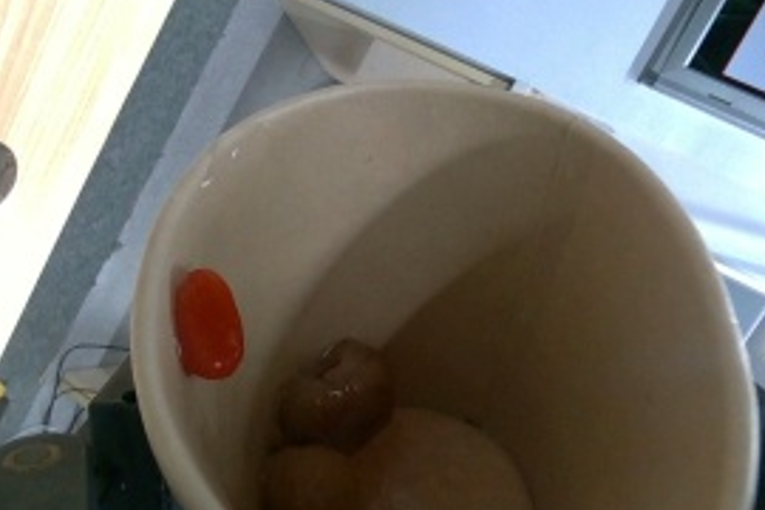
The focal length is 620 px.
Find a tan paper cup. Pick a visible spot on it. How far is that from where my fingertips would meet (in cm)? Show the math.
Where the fingertips would meet: at (401, 333), depth ~ 11.2 cm
Tan paper cup: at (426, 219), depth ~ 12.0 cm
Forward = object depth - fingertip depth = 12.0 - 11.2 = 0.8 cm
Right of the fingertips ~ 0.6 cm
Down from the fingertips ~ -2.2 cm
Straight-line distance = sqrt(forward**2 + right**2 + down**2) = sqrt(0.8**2 + 0.6**2 + (-2.2)**2) = 2.4 cm
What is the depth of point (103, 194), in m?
1.390
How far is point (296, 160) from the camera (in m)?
0.096
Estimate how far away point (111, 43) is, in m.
0.403
